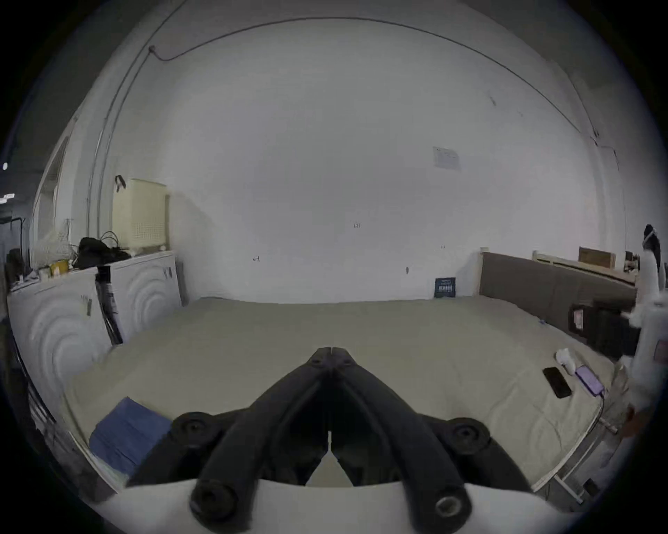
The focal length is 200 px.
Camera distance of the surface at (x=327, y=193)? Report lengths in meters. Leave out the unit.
1.14
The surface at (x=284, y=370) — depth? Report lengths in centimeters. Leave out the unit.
53
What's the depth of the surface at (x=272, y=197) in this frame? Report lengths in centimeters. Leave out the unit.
114
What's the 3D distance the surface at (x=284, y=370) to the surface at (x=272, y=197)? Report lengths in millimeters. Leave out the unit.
992
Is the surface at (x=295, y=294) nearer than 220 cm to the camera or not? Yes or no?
yes
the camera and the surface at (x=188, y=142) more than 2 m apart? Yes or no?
no
